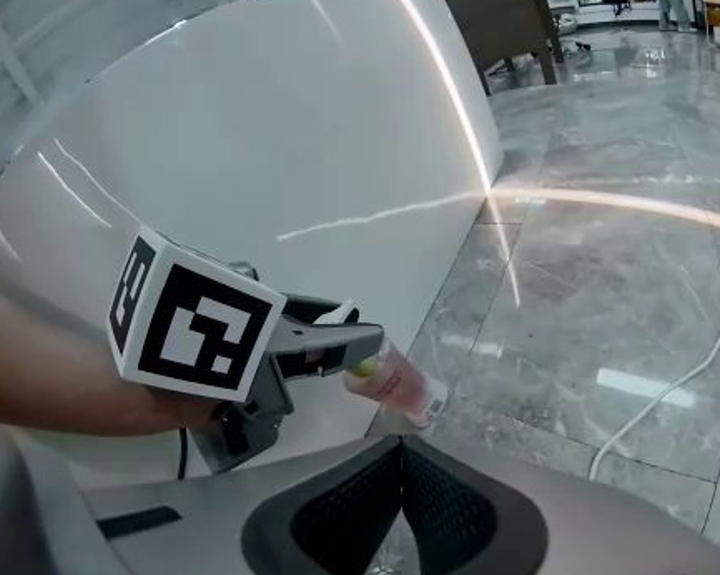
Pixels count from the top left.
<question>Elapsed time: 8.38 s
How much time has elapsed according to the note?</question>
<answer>8.38 s</answer>
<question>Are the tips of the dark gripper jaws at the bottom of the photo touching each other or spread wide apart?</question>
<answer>touching each other</answer>
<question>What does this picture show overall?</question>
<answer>A wide-angle view from a gripper shows an arm with another gripper bearing a black-and-white marker cube, near a pinkish bottle, a large glossy white surface and a grey tiled floor.</answer>
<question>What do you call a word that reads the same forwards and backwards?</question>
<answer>a palindrome</answer>
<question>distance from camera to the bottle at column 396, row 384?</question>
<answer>approximately 0.252 meters</answer>
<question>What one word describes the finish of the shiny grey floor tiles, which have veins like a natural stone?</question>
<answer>marbled</answer>
